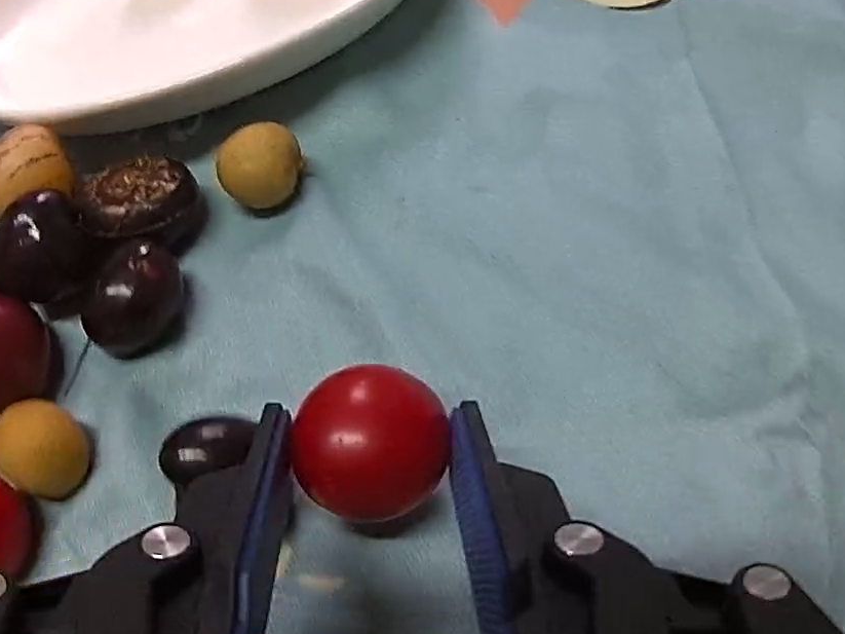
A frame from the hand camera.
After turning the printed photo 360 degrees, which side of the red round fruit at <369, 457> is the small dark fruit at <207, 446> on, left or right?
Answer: Left
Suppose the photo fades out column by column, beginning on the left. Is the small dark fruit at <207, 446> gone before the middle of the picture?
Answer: Yes
